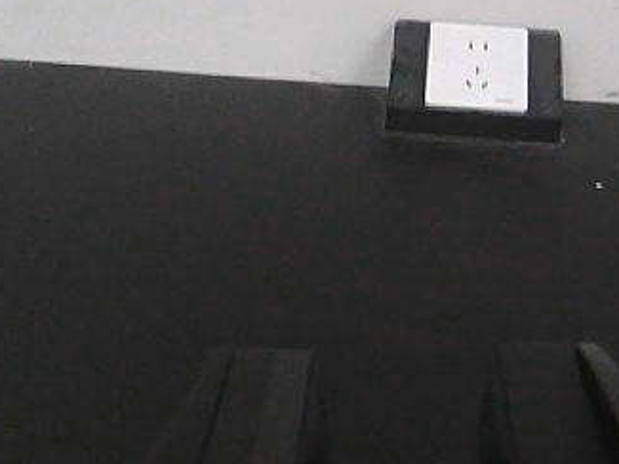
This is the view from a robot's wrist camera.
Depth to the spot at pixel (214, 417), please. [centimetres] ~10.0cm
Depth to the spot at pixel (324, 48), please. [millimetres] ~839mm
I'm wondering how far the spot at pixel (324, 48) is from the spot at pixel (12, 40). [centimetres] ~28.2cm
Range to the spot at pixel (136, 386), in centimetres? ~53.4cm
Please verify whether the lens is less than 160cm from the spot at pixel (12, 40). Yes
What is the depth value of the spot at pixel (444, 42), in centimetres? ~78.6cm
